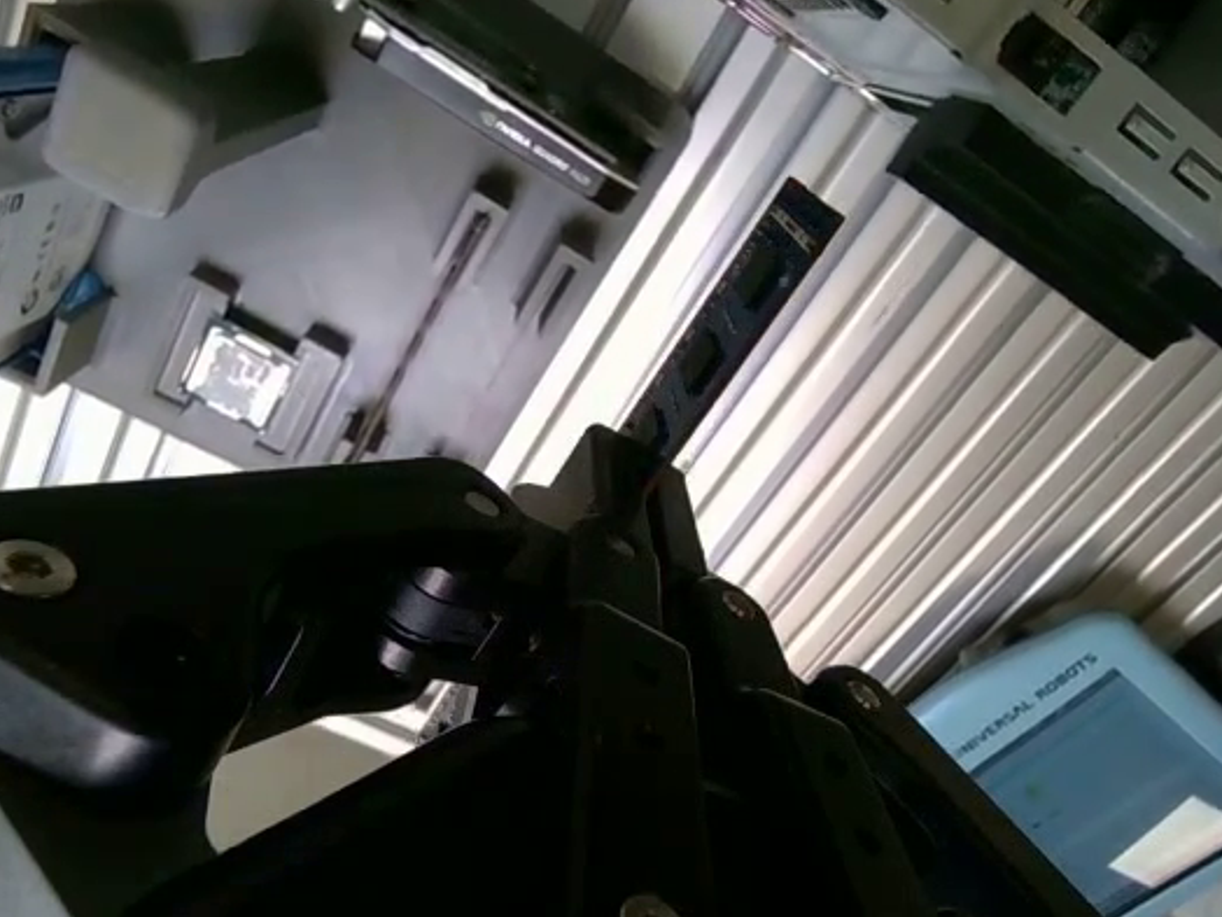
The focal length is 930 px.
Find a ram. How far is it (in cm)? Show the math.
Position in the image: (738, 318)
Endpoints: (652, 442), (815, 198)
Size in the image = sqrt((815 - 652)^2 + (442 - 198)^2) = 293 px
True size: about 4.5 cm
Distance from the camera = focal length * true size / size in the image = 930 * 4.5 / 293 = 14.3 cm
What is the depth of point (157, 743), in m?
0.066
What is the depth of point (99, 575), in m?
0.075
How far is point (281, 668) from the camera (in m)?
0.093
